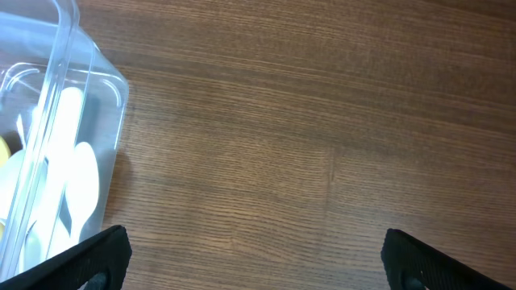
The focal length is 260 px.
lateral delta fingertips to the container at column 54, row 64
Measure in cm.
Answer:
left 10.2
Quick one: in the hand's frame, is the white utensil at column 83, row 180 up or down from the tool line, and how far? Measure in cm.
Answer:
down 3.7
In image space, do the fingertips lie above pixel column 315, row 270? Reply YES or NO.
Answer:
YES
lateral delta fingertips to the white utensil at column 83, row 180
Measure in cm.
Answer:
left 13.2
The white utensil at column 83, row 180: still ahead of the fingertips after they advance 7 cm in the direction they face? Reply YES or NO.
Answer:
YES
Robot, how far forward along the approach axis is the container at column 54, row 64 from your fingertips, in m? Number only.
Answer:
0.063
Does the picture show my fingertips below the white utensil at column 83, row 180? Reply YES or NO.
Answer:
YES
